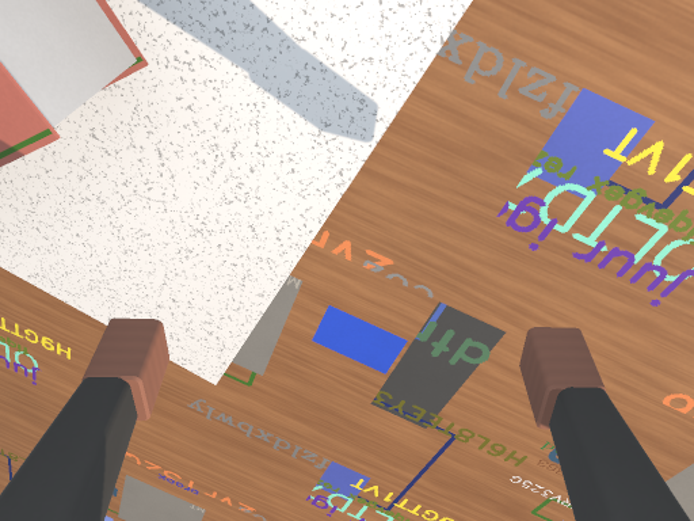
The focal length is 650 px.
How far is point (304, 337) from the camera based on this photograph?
7.89 inches

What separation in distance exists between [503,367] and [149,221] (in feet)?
0.36

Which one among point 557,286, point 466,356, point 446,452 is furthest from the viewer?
point 446,452

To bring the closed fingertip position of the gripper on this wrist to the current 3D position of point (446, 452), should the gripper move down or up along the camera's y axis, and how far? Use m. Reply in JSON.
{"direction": "down", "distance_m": 0.049}

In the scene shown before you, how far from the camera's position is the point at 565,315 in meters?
0.17

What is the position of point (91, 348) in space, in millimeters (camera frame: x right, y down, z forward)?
(-94, 32, 237)

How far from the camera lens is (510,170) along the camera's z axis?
0.14 m

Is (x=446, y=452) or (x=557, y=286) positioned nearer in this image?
(x=557, y=286)

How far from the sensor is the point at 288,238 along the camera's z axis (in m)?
0.17

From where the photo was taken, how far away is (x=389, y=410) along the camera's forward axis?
212 millimetres

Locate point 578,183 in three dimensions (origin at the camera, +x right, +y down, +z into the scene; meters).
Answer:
(0.051, -0.017, 0.142)

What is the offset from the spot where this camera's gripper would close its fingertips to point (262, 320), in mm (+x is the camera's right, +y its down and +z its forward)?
(-26, 3, 78)

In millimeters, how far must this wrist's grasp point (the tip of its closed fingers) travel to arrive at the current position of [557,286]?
66

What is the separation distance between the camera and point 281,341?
205mm

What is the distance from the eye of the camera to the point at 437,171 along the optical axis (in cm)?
15.0

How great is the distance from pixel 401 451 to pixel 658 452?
81 millimetres

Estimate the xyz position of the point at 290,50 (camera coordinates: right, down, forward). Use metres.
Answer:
(-0.012, -0.045, 0.140)

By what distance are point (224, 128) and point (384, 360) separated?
85 millimetres

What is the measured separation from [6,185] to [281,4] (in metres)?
0.11

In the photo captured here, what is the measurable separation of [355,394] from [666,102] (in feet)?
0.42

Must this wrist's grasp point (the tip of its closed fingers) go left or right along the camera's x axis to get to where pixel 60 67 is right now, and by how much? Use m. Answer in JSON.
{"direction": "left", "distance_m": 0.058}

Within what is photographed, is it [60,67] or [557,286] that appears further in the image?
[557,286]

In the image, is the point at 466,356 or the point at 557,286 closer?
the point at 557,286

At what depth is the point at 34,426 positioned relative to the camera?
292mm

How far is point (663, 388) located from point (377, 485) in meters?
0.11

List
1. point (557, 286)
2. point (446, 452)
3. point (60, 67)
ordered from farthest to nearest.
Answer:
point (446, 452) > point (557, 286) > point (60, 67)

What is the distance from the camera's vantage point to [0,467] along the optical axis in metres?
0.33
